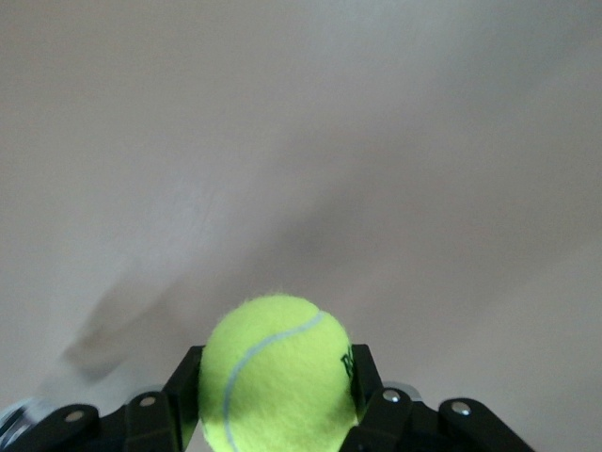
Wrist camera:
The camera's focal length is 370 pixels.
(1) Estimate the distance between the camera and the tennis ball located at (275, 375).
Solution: 12.2 cm.
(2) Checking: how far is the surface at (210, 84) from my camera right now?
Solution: 37.5 cm.
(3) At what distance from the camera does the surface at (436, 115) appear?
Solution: 35.9 cm.
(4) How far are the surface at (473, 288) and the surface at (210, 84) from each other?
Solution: 37.4 cm.
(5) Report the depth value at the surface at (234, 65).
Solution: 36.5 cm.
